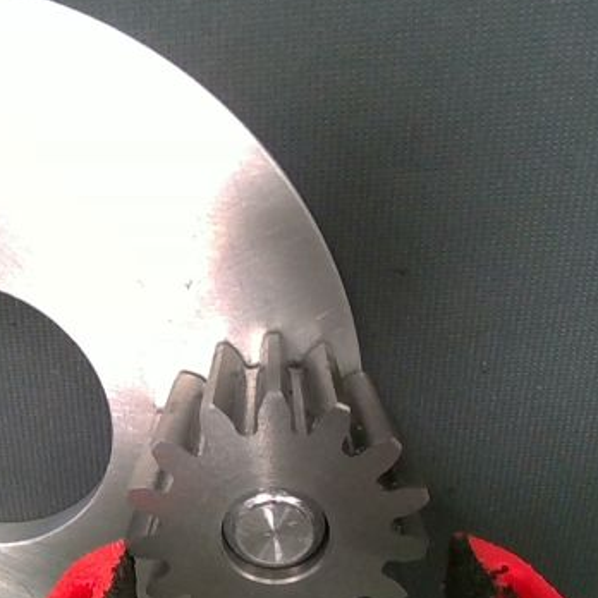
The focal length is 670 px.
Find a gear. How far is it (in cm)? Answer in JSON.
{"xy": [268, 504], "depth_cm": 9.0}
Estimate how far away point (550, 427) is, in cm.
11.7
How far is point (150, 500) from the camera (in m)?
0.09
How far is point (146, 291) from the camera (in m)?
0.10
